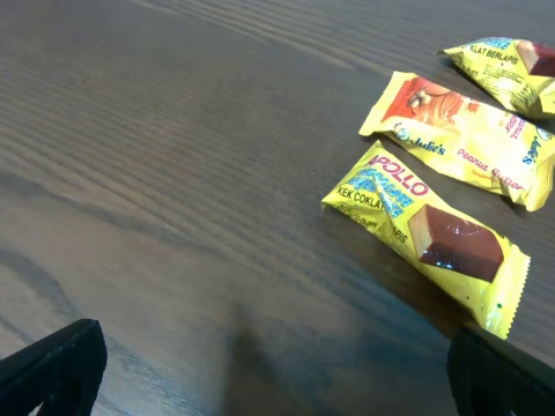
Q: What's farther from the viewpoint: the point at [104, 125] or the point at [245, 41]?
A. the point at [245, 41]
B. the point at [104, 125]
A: A
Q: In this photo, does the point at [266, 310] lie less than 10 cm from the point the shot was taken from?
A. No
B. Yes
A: A
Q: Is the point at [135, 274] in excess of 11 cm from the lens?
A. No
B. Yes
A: B
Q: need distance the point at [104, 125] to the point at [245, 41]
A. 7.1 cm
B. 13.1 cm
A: B
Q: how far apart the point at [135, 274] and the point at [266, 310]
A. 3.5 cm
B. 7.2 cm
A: B
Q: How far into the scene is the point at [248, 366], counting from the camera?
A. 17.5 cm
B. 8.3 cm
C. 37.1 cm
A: A
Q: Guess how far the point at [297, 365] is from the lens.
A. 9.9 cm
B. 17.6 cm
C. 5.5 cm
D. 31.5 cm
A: B
